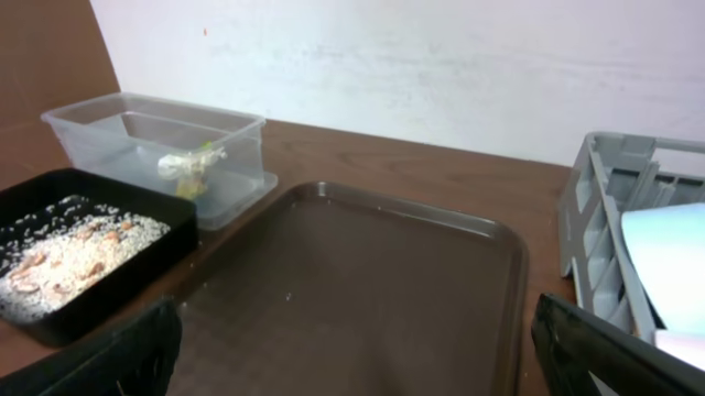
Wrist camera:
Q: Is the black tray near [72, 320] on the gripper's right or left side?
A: Left, judging by the image.
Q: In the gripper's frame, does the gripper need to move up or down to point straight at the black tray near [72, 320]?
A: Go down.
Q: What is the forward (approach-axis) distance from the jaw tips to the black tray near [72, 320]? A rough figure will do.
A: 6 inches or so.
